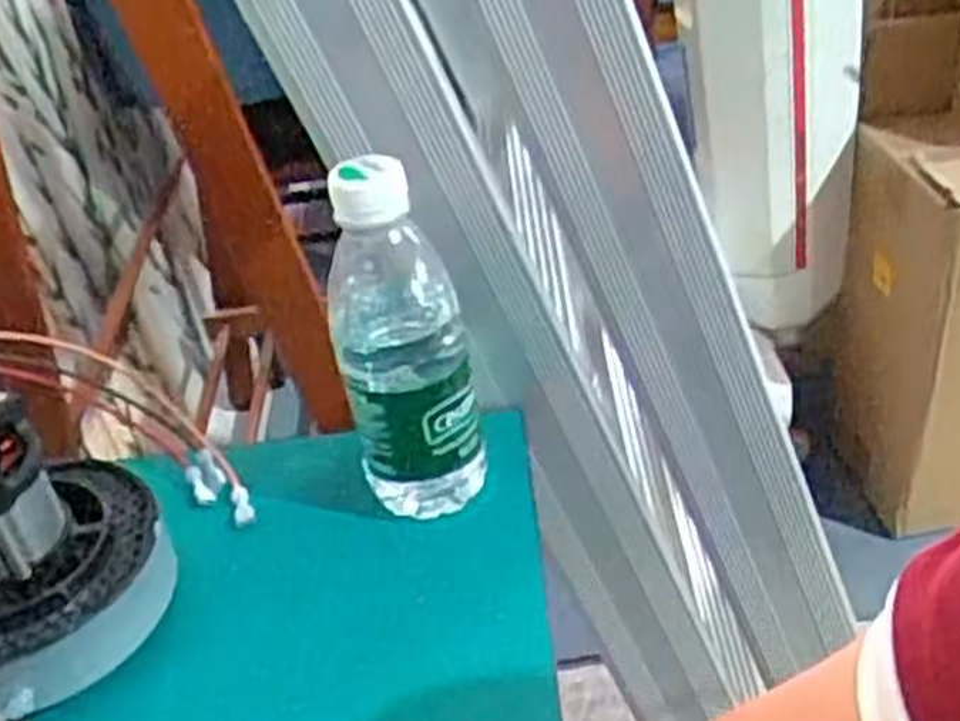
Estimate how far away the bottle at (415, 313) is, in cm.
50.8
